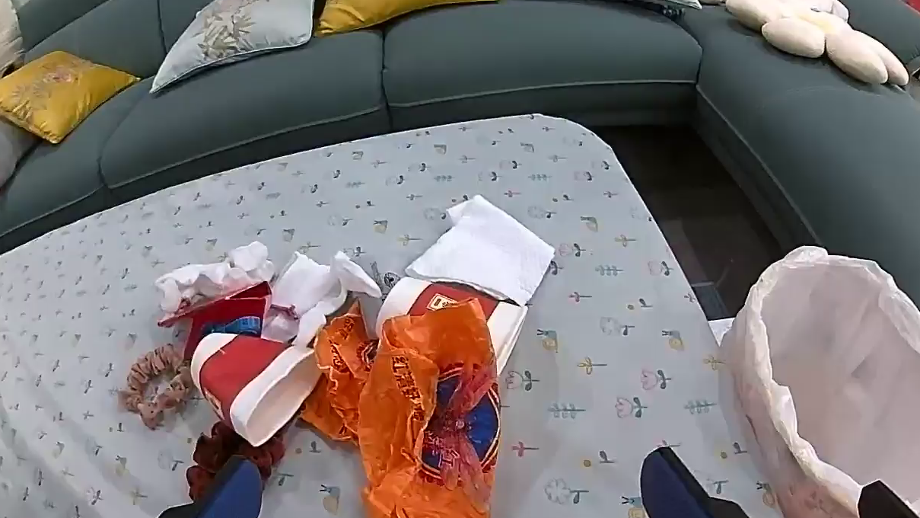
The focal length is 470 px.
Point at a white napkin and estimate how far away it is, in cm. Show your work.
Pixel: (490, 254)
Opposite edges: (443, 234), (532, 295)
Apparent size = sqrt((532 - 443)^2 + (295 - 234)^2) = 108 px
Physical size ≈ 9.1 cm
Distance from the camera = focal length * physical size / apparent size = 470 * 9.1 / 108 = 39.6 cm
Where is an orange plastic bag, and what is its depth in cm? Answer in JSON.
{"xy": [431, 405], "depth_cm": 28.1}
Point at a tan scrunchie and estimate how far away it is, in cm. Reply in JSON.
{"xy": [164, 360], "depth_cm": 35.4}
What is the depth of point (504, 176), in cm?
46.4
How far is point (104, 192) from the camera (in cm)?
87.6
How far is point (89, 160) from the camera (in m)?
0.845
